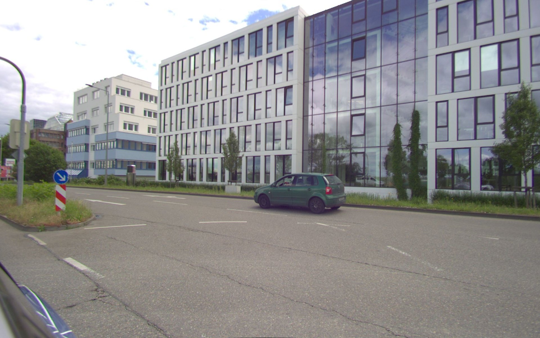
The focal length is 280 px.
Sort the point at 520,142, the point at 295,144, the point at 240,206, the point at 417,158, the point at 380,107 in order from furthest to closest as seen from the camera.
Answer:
the point at 295,144 → the point at 380,107 → the point at 417,158 → the point at 520,142 → the point at 240,206

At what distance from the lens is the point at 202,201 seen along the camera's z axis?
14735mm

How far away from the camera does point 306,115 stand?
29.9 metres

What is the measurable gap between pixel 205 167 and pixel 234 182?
10.1m

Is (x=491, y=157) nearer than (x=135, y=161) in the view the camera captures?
Yes

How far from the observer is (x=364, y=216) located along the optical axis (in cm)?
912

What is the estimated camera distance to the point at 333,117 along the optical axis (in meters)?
27.7

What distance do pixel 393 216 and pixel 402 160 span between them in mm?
16670

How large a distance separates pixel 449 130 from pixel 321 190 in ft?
53.0

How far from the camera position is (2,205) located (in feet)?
35.6

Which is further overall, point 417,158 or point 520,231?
point 417,158

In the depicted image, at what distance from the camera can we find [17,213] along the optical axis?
879 centimetres

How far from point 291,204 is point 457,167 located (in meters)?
16.2

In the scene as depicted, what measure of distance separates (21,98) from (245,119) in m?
22.9

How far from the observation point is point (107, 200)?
15877mm

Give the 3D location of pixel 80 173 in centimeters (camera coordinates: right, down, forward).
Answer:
(-3928, 112, 5955)

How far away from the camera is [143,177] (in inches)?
2258

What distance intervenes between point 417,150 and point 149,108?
177 feet

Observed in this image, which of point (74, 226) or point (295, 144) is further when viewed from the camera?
point (295, 144)

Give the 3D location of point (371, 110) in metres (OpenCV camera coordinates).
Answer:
(9.61, -5.08, 25.38)

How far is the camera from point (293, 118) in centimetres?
2870

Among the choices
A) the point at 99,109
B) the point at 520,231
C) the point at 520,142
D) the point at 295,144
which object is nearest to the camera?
the point at 520,231

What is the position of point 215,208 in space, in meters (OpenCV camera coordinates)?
(-2.11, 1.67, 11.78)
